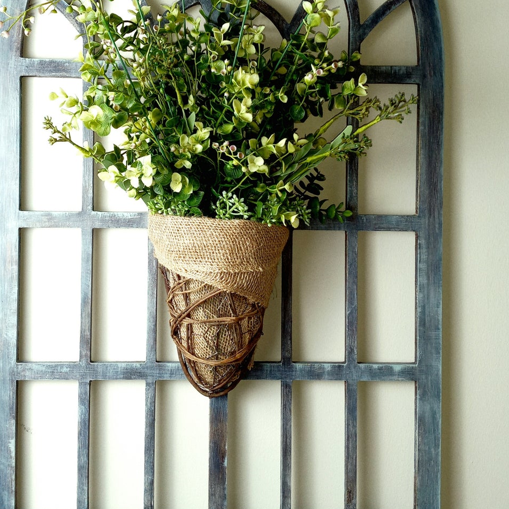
Work out how far the bouquet arrangement is from the camera's viewpoint.
Options: 67.1 in | 41.8 in
41.8 in
Say the depth of the wicker cone planter at <216, 292>.
Options: 69.6 in | 41.5 in
41.5 in
Guess how far the point at <149, 303> is from the lens.
Options: 46.4 in | 74.1 in | 118.2 in
46.4 in
Need depth of the point at <263, 193> from the camera.
Options: 25.6 in | 41.2 in
41.2 in
Distance of the point at <221, 133> from the lens?
Options: 65.3 in | 40.9 in
40.9 in
